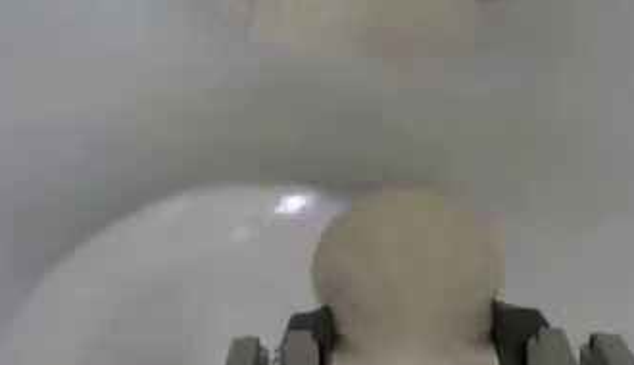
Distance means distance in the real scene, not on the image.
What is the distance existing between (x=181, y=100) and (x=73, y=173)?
7.9 cm

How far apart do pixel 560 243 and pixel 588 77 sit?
0.433 feet

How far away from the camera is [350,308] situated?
22.6cm

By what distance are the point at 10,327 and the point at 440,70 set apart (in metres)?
0.320

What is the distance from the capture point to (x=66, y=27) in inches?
16.28

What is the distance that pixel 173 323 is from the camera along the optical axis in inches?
16.15

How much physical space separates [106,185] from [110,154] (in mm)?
19

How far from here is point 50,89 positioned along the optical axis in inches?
16.15

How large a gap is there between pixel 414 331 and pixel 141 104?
0.878 feet

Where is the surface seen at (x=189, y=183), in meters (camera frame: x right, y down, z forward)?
(-0.081, 0.001, 0.420)

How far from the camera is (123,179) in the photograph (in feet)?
1.359

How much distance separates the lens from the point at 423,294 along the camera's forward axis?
0.733 ft

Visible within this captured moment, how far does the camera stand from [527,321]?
210 millimetres

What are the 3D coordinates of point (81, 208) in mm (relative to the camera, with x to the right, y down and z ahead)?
(-144, 16, 409)

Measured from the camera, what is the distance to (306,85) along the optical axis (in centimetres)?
43.8

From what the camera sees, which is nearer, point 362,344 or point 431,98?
point 362,344

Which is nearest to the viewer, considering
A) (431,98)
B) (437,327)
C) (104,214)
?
(437,327)

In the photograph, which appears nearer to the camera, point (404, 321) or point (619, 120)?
point (404, 321)

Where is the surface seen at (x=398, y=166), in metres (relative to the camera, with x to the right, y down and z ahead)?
(0.059, -0.012, 0.446)

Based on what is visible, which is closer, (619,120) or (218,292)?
(218,292)

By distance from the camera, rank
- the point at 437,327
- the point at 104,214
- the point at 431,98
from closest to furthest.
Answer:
the point at 437,327, the point at 104,214, the point at 431,98

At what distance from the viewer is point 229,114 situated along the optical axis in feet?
1.404

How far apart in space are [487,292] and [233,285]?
225mm
